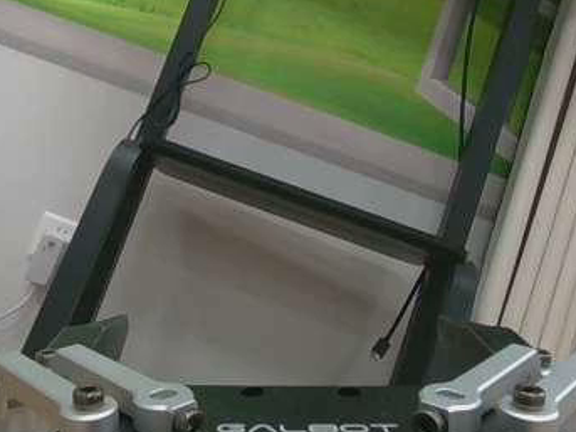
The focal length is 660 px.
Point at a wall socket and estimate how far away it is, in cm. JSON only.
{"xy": [52, 236], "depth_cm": 116.9}
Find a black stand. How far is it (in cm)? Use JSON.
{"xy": [76, 295], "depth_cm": 90.0}
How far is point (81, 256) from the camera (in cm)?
90.8
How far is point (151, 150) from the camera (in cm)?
91.5
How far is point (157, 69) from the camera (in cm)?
122.1
